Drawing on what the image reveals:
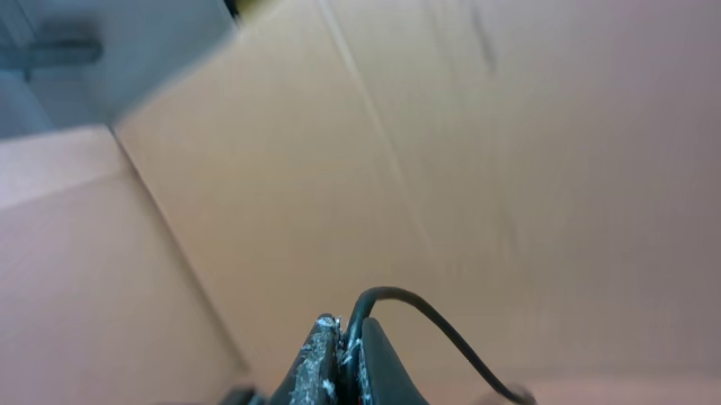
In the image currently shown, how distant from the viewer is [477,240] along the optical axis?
57.8 cm

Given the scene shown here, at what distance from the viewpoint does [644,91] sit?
0.411 metres

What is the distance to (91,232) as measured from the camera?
0.875m

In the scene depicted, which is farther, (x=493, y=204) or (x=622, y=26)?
(x=493, y=204)

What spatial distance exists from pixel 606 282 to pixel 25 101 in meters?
3.342

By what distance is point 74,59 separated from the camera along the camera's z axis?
2.593 m

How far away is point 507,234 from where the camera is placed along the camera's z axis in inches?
21.72

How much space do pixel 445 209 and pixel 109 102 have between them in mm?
2949

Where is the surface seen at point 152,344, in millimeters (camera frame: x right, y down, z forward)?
(-516, 365, 915)

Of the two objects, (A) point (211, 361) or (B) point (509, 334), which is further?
(A) point (211, 361)

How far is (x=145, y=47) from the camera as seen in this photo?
231.9 cm

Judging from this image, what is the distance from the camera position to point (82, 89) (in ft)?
8.799

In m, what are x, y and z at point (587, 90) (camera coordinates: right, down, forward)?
(0.276, -0.132, 0.435)

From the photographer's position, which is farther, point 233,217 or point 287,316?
point 287,316

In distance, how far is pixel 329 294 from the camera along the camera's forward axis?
0.774 m

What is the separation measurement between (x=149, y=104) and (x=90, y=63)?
2.440 meters

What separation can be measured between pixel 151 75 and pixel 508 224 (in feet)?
8.444
